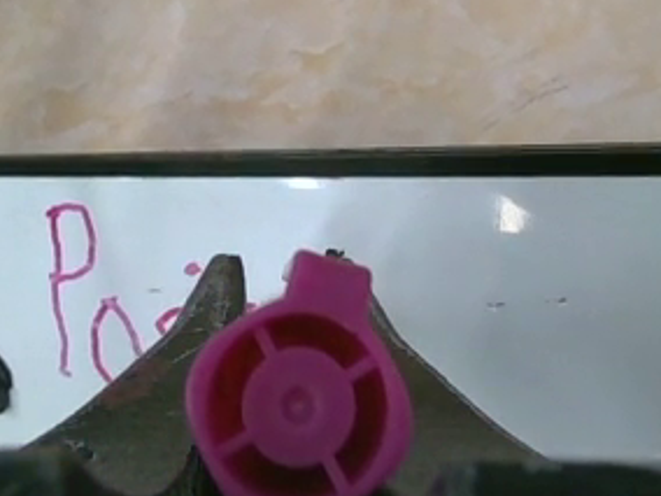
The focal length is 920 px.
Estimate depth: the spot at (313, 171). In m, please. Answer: The spot at (313, 171) sits about 0.199 metres away.
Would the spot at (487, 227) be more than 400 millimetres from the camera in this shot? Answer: No
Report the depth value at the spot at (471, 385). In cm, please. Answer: It's 19.7 centimetres away.
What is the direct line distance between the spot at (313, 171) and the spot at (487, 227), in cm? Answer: ~4.0 centimetres
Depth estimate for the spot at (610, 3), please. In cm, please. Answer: The camera is 34.3 centimetres from the spot at (610, 3).
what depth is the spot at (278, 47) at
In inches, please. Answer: 16.3 inches, roughly.
